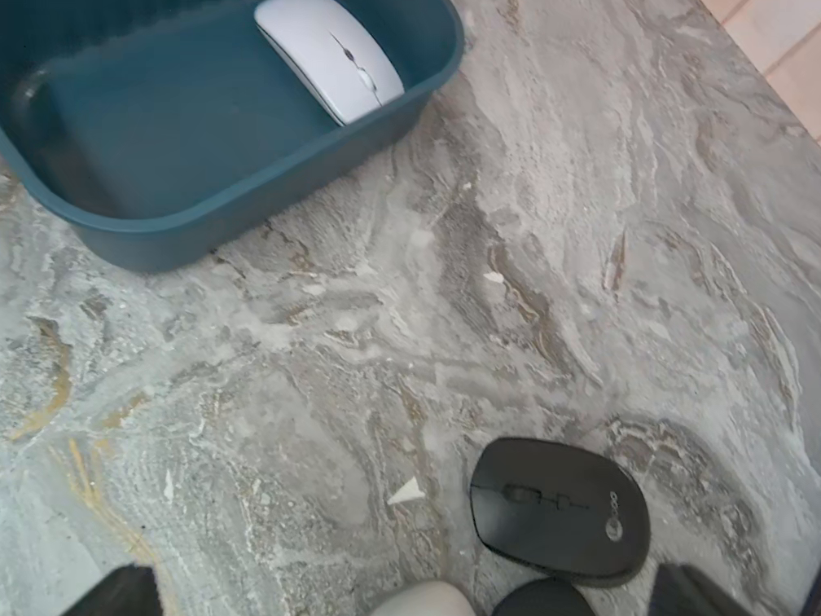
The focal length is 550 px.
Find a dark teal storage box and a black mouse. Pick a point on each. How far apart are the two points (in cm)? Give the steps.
Dark teal storage box: at (133, 97), depth ≈ 31.6 cm
Black mouse: at (557, 501), depth ≈ 26.4 cm
Difference in the image plane ≈ 30.3 cm
Depth difference = 31.6 − 26.4 = 5.2 cm
Distance = √(difference in the image plane² + depth difference²) = √(30.3² + 5.2²) = 30.7 cm
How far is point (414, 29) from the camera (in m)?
0.357
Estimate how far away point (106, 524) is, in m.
0.235
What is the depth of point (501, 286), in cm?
33.8
